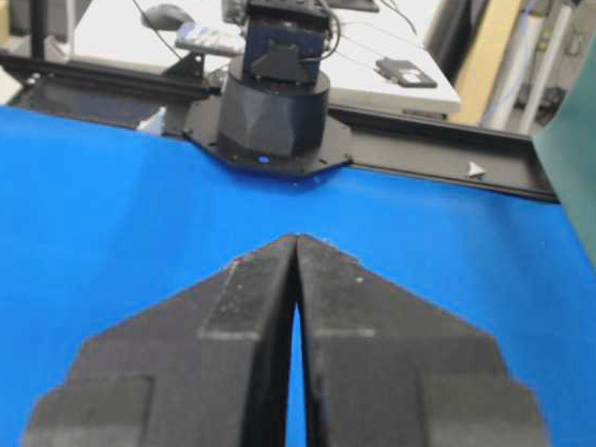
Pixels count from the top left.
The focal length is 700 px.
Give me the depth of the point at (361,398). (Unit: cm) It's 7.8 cm away.
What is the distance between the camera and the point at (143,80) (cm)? The point at (143,80) sits about 92.3 cm away.
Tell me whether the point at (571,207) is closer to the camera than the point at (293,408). no
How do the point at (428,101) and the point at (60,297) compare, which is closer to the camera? The point at (60,297) is nearer the lens.
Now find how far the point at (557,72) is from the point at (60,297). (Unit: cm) Roughly 319.6 cm.
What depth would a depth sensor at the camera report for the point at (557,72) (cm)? Its depth is about 330.8 cm.
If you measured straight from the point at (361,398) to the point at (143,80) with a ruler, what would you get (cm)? About 89.5 cm, straight-line.
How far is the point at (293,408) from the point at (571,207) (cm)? 48.5 cm or so.
